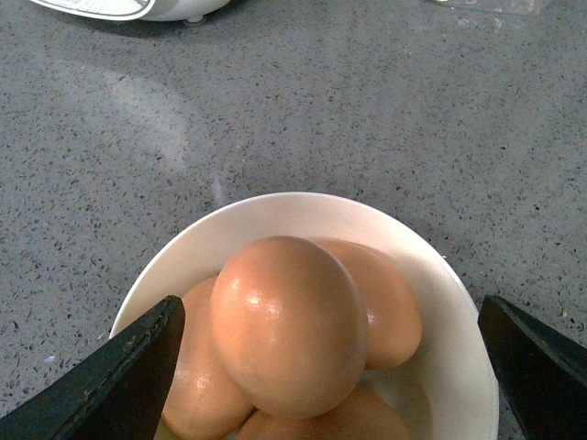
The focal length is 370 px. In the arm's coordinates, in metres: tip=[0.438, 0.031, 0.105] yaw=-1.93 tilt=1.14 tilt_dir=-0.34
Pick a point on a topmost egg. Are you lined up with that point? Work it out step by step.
Topmost egg: at (289, 321)
Spot straight below the gripper: (322, 306)
Gap right in the image ≈ -0.008 m
Gap up in the image ≈ -0.009 m
Image right, in the arm's axes = (cos(yaw), sin(yaw)) = (cos(-1.93), sin(-1.93)) = (-0.352, -0.936)
Image up, in the arm's axes = (-sin(yaw), cos(yaw)) = (0.936, -0.352)
Move = gap right × image right + gap up × image up = -0.008 × (-0.352, -0.936) + (-0.009) × (0.936, -0.352) = (-0.006, 0.011) m
Target = tip + move = (0.438, 0.031) + (-0.006, 0.011) = (0.432, 0.042) m
Distance to move = √((-0.006)² + 0.011²) = 0.013 m
Lined up (within 0.02 m)? 0.013 < 0.02, so yes
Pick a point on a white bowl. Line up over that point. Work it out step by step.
White bowl: at (451, 313)
Spot straight below the gripper: (322, 306)
Gap right in the image ≈ 0.043 m
Gap up in the image ≈ 0.005 m
Image right, in the arm's axes = (cos(yaw), sin(yaw)) = (cos(-1.93), sin(-1.93)) = (-0.352, -0.936)
Image up, in the arm's axes = (-sin(yaw), cos(yaw)) = (0.936, -0.352)
Move = gap right × image right + gap up × image up = 0.043 × (-0.352, -0.936) + 0.005 × (0.936, -0.352) = (-0.010, -0.042) m
Target = tip + move = (0.438, 0.031) + (-0.010, -0.042) = (0.428, -0.011) m
Distance to move = √((-0.010)² + (-0.042)²) = 0.043 m
Already lined up (within 0.02 m)? 0.043 ≥ 0.02, so no
